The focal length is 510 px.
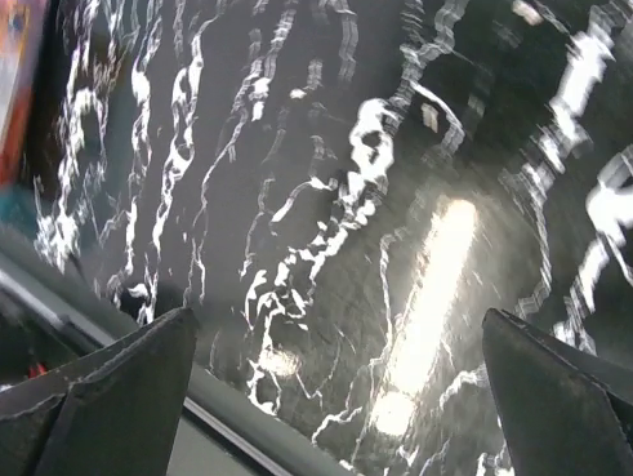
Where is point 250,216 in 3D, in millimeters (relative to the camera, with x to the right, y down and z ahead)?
(-43, -14, 335)

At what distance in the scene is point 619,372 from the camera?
94 mm

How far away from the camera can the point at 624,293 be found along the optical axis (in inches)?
8.13

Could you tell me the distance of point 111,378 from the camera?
0.321 ft

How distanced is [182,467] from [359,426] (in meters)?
0.16

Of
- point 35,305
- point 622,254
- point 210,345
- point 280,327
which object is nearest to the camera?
point 622,254

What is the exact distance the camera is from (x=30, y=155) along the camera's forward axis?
0.50 meters

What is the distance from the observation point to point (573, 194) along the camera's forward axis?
0.722 ft

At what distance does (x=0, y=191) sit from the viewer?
50.2 cm

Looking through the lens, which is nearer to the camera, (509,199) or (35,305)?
(509,199)

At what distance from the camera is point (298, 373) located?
0.31 metres

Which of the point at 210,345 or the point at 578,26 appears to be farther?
the point at 210,345

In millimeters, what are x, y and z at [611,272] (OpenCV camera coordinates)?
(127, 15, 210)

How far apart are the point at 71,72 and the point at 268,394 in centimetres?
34.4

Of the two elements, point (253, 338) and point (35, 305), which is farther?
point (35, 305)

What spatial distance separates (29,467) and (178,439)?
321 millimetres

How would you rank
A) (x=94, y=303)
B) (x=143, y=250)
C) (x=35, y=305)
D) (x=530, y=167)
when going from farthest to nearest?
(x=35, y=305), (x=94, y=303), (x=143, y=250), (x=530, y=167)

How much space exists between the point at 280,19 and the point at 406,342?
0.702ft

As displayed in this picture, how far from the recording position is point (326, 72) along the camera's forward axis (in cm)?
30.2

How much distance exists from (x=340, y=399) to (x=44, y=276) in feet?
1.12

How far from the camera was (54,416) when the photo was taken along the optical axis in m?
0.08

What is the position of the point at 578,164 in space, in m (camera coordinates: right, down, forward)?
(0.117, -0.033, 0.220)

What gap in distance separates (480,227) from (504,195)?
19mm
